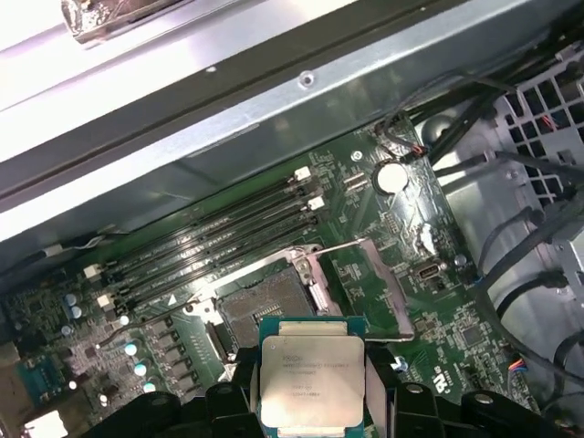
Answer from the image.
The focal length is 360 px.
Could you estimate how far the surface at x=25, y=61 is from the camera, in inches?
Approx. 10.4 in.
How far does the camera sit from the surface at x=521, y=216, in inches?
Approx. 10.3 in.
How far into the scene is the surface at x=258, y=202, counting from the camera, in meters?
Approx. 0.244 m.
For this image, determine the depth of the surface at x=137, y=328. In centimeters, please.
Approx. 24.6 cm.
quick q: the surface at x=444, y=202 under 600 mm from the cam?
Yes.
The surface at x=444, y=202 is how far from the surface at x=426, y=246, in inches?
Approx. 1.3 in.
